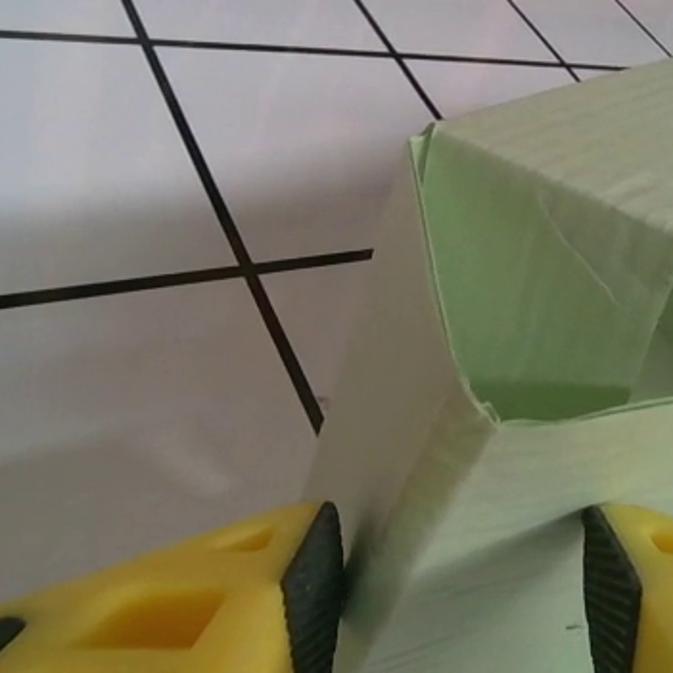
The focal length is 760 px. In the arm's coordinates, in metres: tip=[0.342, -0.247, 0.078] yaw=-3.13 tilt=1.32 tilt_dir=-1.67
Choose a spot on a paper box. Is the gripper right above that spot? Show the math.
Paper box: at (591, 240)
Spot straight below the gripper: (464, 539)
Offset right in the image: about -0.002 m
Offset up in the image: about 0.016 m
Image right, in the arm's axes = (cos(yaw), sin(yaw)) = (cos(-3.13), sin(-3.13)) = (-1.000, -0.012)
Image up, in the arm's axes = (-sin(yaw), cos(yaw)) = (0.012, -1.000)
Move = offset right * image right + offset up * image up = -0.002 * (-1.000, -0.012) + 0.016 * (0.012, -1.000) = (0.002, -0.016) m
New position = tip + move = (0.342, -0.247) + (0.002, -0.016) = (0.344, -0.263) m
Length of the move = sqrt(0.002^2 + (-0.016)^2) = 0.016 m
Lined up (within 0.02 m)? 0.016 < 0.02, so yes
